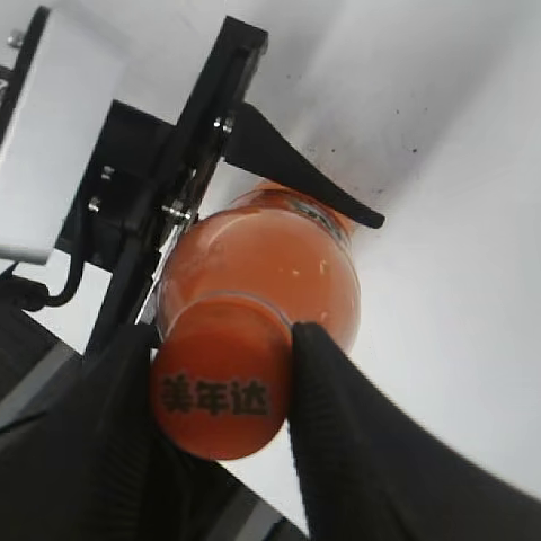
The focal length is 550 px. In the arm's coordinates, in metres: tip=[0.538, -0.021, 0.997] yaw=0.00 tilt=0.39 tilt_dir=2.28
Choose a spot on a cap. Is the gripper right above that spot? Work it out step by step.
Cap: at (221, 390)
Spot straight below the gripper: (223, 365)
Offset right in the image ≈ 0.004 m
Offset up in the image ≈ 0.001 m
Image right, in the arm's axes = (cos(yaw), sin(yaw)) = (cos(0.00), sin(0.00)) = (1.000, 0.000)
Image up, in the arm's axes = (-sin(yaw), cos(yaw)) = (0.000, 1.000)
Move = offset right × image right + offset up × image up = 0.004 × (1.000, 0.000) + 0.001 × (0.000, 1.000) = (0.004, 0.001) m
Target = tip + move = (0.538, -0.021) + (0.004, 0.001) = (0.542, -0.020) m
Length of the move = √(0.004² + 0.001²) = 0.004 m
Lined up (within 0.02 m)? 0.004 < 0.02, so yes
